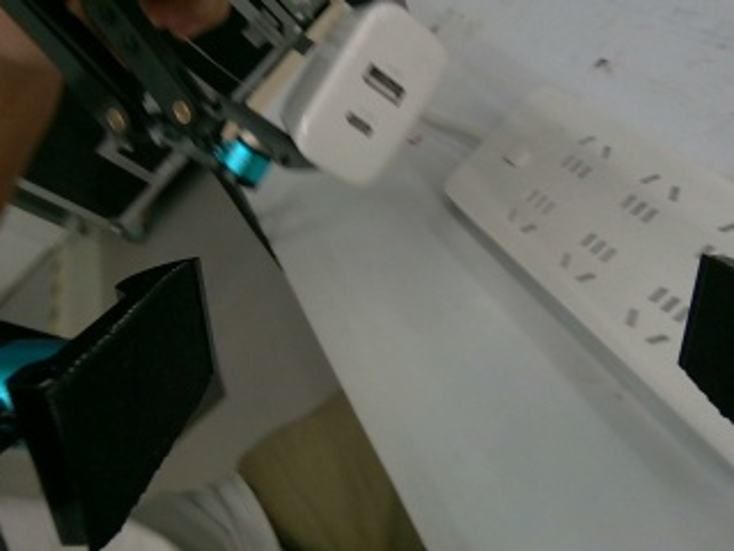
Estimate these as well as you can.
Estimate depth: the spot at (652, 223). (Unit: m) 0.215
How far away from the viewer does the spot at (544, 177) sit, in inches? 10.2
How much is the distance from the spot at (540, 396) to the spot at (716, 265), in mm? 170
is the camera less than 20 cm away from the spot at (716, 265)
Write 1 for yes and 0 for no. 1
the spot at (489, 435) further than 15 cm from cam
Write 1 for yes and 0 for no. 1
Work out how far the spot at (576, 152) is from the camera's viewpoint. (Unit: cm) 25.3
